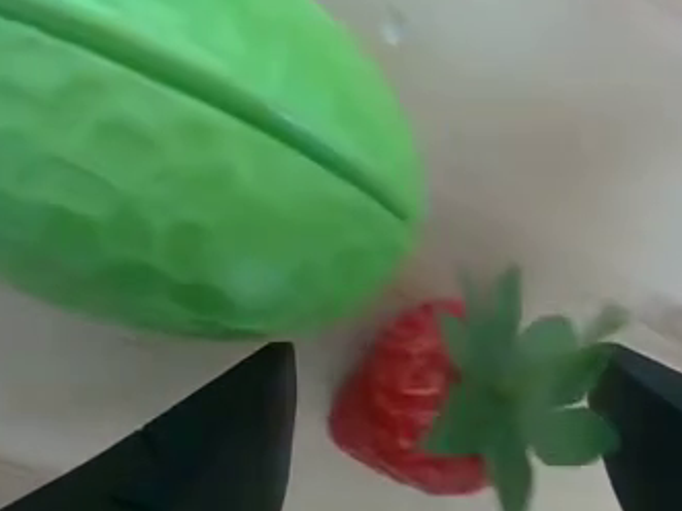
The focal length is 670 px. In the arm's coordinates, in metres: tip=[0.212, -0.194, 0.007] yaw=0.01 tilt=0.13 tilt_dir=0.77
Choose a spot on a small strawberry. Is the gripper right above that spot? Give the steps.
Small strawberry: pixel (450, 402)
Where the gripper would land: (455, 354)
Gap right in the image ≈ -0.001 m
Gap up in the image ≈ -0.008 m
Image right, in the arm's axes = (cos(yaw), sin(yaw)) = (cos(0.01), sin(0.01)) = (1.000, 0.010)
Image up, in the arm's axes = (-sin(yaw), cos(yaw)) = (-0.010, 1.000)
Move = gap right × image right + gap up × image up = -0.001 × (1.000, 0.010) + (-0.008) × (-0.010, 1.000) = (-0.001, -0.008) m
New position = tip + move = (0.212, -0.194) + (-0.001, -0.008) = (0.211, -0.202) m
Length of the move = √((-0.001)² + (-0.008)²) = 0.008 m
Lined up (within 0.02 m)? 0.008 < 0.02, so yes
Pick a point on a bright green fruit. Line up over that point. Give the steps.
Bright green fruit: pixel (132, 149)
Where the gripper would land: (455, 354)
Gap right in the image ≈ -0.041 m
Gap up in the image ≈ 0.039 m
Image right, in the arm's axes = (cos(yaw), sin(yaw)) = (cos(0.01), sin(0.01)) = (1.000, 0.010)
Image up, in the arm's axes = (-sin(yaw), cos(yaw)) = (-0.010, 1.000)
Move = gap right × image right + gap up × image up = -0.041 × (1.000, 0.010) + 0.039 × (-0.010, 1.000) = (-0.041, 0.039) m
New position = tip + move = (0.212, -0.194) + (-0.041, 0.039) = (0.171, -0.155) m
Length of the move = √((-0.041)² + 0.039²) = 0.057 m
Lined up to begin with (within 0.02 m)? 0.057 ≥ 0.02, so no
